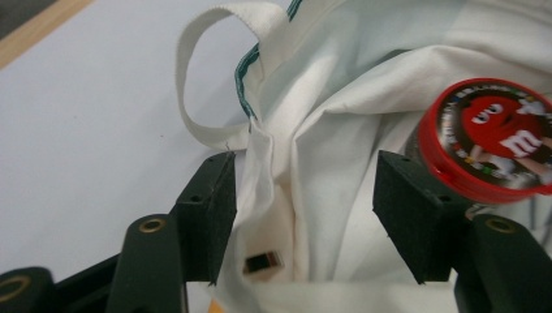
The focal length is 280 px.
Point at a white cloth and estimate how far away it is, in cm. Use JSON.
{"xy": [306, 162], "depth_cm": 17.7}
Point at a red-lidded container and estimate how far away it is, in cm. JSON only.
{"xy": [490, 140], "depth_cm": 13.1}
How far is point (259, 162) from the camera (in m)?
0.121
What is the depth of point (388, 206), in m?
0.091
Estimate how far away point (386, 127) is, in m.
0.212
